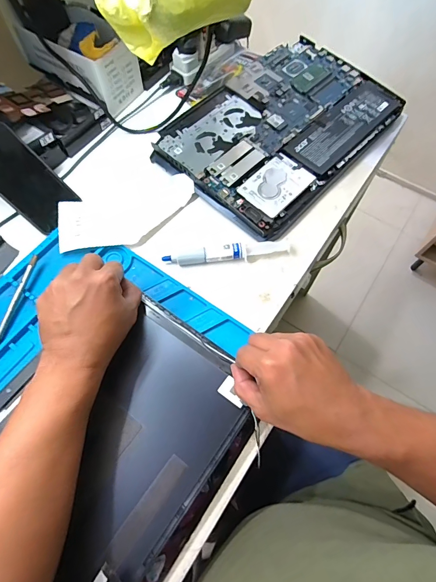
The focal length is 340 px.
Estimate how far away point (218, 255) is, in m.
0.448
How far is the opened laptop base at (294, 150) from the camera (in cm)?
54.7
